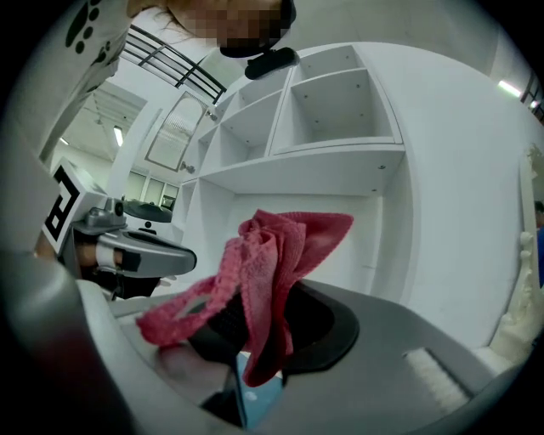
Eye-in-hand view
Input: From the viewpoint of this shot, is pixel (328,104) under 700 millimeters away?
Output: yes
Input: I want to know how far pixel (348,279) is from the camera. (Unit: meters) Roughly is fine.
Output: approximately 0.35 meters
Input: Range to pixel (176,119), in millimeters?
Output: approximately 560 millimeters
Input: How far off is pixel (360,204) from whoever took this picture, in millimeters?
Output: approximately 375 millimeters
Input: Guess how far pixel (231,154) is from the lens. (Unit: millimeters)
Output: approximately 634 millimeters
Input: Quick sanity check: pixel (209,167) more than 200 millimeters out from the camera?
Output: yes
